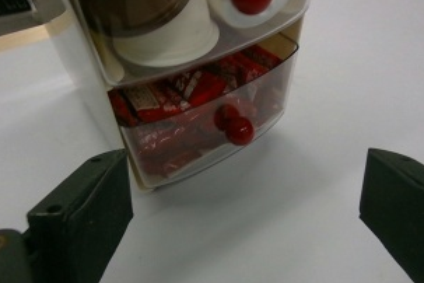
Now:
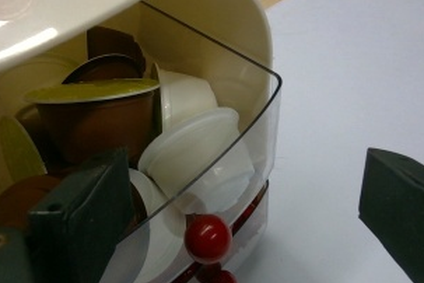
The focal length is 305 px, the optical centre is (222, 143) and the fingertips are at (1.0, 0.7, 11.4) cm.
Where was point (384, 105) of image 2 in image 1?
[400, 58]
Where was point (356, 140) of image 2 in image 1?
[369, 79]
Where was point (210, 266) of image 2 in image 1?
[232, 109]
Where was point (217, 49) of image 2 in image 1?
out of view
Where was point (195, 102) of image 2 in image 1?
out of view
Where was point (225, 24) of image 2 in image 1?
out of view
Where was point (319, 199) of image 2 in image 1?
[334, 114]
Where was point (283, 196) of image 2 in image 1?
[300, 106]
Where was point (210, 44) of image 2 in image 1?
out of view
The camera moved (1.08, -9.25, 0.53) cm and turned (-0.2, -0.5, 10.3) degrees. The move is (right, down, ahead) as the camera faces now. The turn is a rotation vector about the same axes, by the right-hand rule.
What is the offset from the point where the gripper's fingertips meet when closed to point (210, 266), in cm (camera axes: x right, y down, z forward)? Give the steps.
Same point in image 1: (232, 109)
Lens distortion: small
Corrected for the turn = (232, 109) rotated by (0.2, 0.5, -10.3) degrees = (228, 106)
Parallax in y = 106 − 266 = -160 px
Pixels from centre = 106 − 143 = -37 px
Depth = (focal length × move down − pixels from centre × move ahead) ÷ parallax = (305 × (-9.25) − (-37) × 0.53) ÷ (-160) = (-2821.25 − (-19.61)) ÷ (-160) = -2801.64 ÷ (-160) = 17.5 cm
Right of the camera = (x − centre x) × depth ÷ focal length = (210 − 222) × 17.5 ÷ 305 = -0.7 cm
Down from the camera = (y − centre y) × depth ÷ focal length = (266 − 143) × 17.5 ÷ 305 = 7.1 cm
From the fingertips = (right, down, depth) − fingertips = (-0.7, 7.1, 17.5) − (1.0, 0.7, 11.4) = (-1.7, 6.4, 6.1) cm
Between the fingers? no
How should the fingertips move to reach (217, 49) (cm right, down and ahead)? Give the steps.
Same point in image 1: out of view, so can't triangulate
Depth ≈ 14.1 cm
Right of the camera = (x − centre x) × depth ÷ focal length = (217 − 222) × 14.1 ÷ 305 = -0.2 cm
Down from the camera = (y − centre y) × depth ÷ focal length = (49 − 143) × 14.1 ÷ 305 = -4.3 cm
From the fingertips = (right, down, depth) − fingertips = (-0.2, -4.3, 14.1) − (1.0, 0.7, 11.4) = (-1.2, -5.0, 2.7) cm
Between the fingers? no
